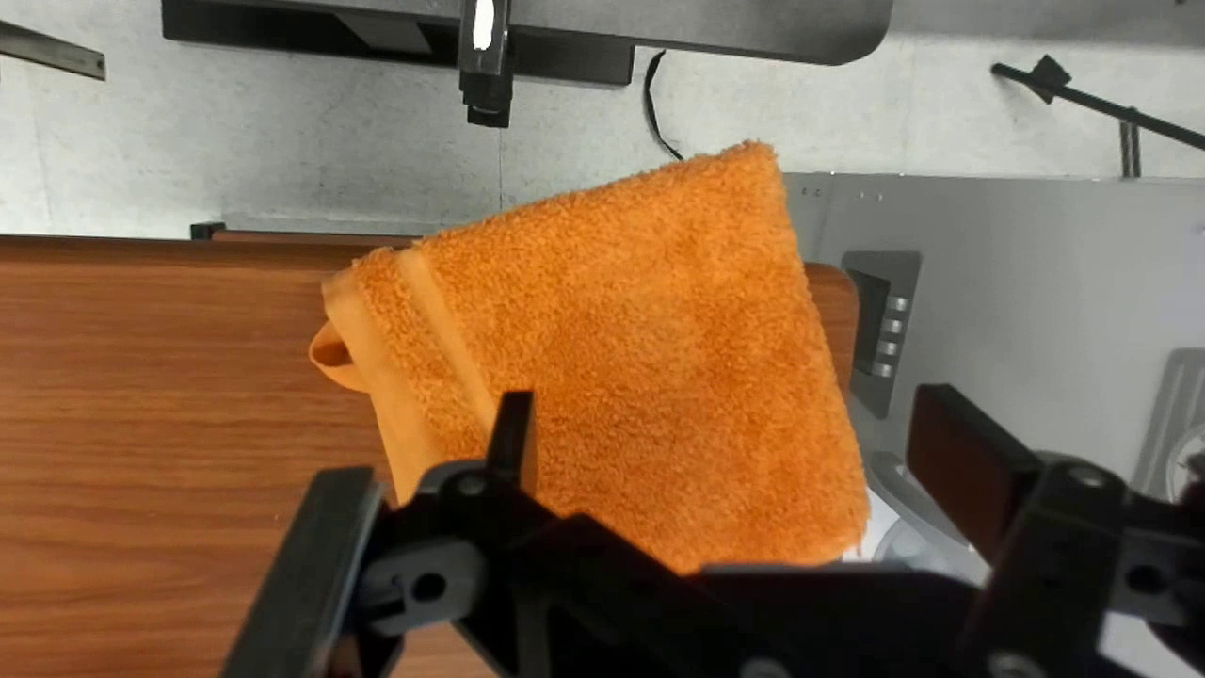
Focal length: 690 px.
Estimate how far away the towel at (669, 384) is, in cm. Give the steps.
True span ≈ 17.3 cm
Endpoints: (389, 462), (826, 341)
Apparent span = √((826 - 389)² + (462 - 341)²) = 453 px
Depth = focal length × true span / apparent span = 690 × 17.3 / 453 = 26.4 cm
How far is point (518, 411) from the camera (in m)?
0.14
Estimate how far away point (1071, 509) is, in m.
0.10
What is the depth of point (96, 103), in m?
0.89
